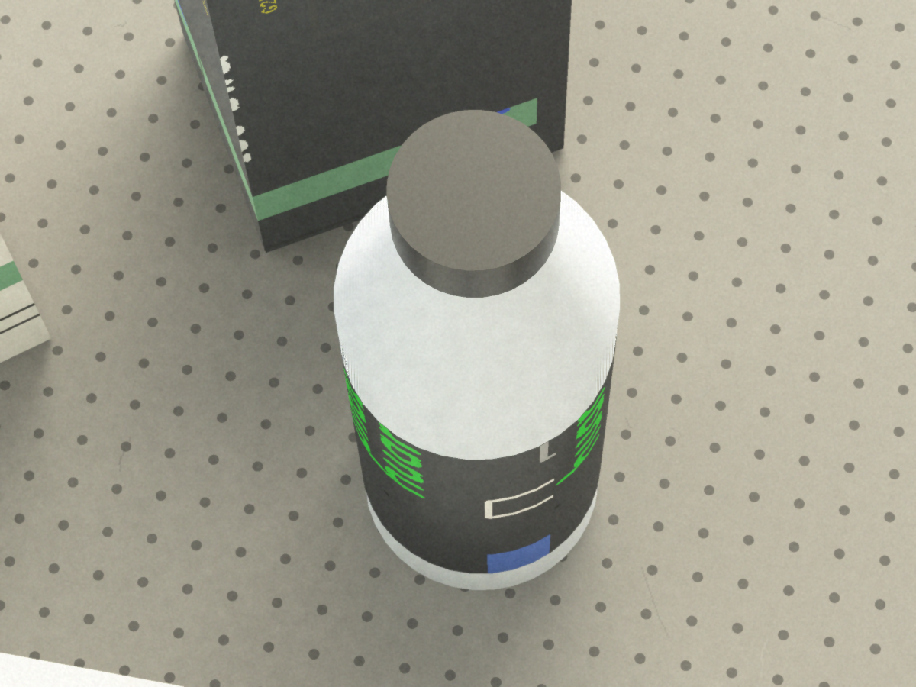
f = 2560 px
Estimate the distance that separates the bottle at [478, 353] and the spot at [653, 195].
Around 17.0cm.

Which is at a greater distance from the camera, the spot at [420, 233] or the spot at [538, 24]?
The spot at [538, 24].

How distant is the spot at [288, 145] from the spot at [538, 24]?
Around 6.1cm.

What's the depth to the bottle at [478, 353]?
Around 46.2cm.

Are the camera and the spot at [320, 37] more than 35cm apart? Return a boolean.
True

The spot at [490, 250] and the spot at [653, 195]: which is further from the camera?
The spot at [653, 195].

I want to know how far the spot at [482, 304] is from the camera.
Around 45.3cm.

